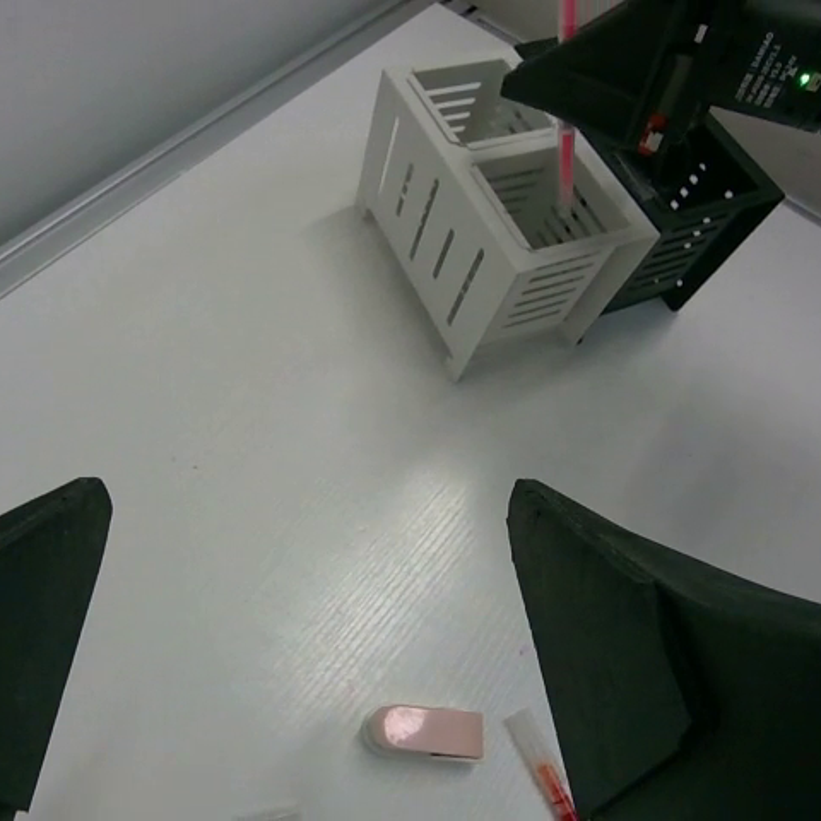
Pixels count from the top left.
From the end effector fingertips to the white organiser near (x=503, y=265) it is 284 mm.
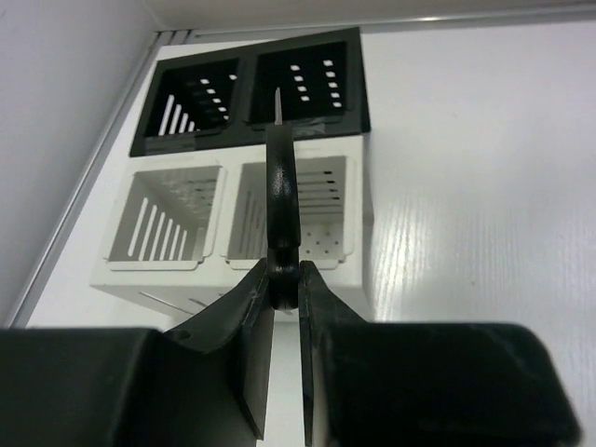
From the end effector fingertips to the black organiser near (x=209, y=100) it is 264 mm.
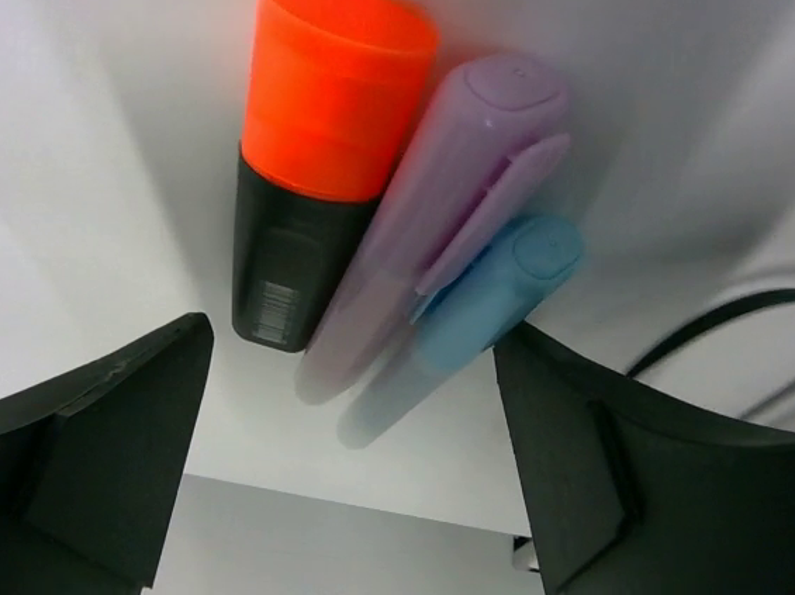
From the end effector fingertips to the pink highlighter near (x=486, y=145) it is 81 mm.
